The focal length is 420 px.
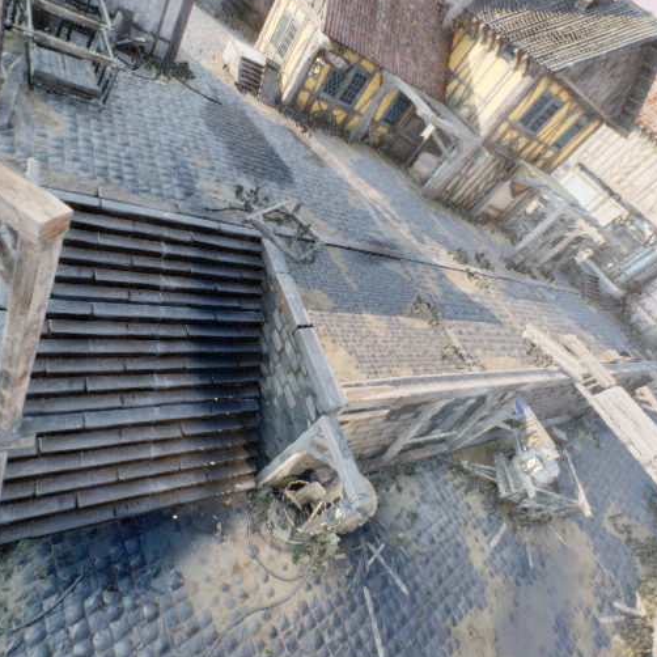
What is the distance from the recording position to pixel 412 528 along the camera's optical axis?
1091cm

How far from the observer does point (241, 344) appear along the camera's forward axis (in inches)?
347

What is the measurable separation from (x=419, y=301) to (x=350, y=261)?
2043mm

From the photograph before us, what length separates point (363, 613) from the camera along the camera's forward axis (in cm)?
892

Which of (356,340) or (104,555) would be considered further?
(356,340)

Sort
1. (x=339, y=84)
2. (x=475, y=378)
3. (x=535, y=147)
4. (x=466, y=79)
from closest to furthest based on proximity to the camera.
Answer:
(x=475, y=378) < (x=339, y=84) < (x=466, y=79) < (x=535, y=147)

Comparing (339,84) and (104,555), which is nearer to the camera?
(104,555)

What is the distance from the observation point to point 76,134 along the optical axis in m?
7.70

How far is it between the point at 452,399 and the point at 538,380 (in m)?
3.28

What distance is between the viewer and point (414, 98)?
14325 millimetres

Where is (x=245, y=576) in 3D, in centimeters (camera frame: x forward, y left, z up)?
(803, 155, -451)

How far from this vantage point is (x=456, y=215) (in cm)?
1824

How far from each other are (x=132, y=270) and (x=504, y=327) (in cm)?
1079

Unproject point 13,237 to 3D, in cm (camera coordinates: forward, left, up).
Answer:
(271, 216, 63)

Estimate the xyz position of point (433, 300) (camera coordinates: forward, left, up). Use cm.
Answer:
(1179, -290, 83)

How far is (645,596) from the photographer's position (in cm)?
1452

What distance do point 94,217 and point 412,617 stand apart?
1017 centimetres

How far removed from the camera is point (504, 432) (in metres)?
15.1

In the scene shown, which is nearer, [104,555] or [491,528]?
[104,555]

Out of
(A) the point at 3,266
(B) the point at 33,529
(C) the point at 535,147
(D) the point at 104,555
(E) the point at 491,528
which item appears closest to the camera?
(A) the point at 3,266

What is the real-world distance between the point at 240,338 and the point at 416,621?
276 inches

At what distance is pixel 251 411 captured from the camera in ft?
29.4

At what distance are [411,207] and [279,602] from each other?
42.5 ft
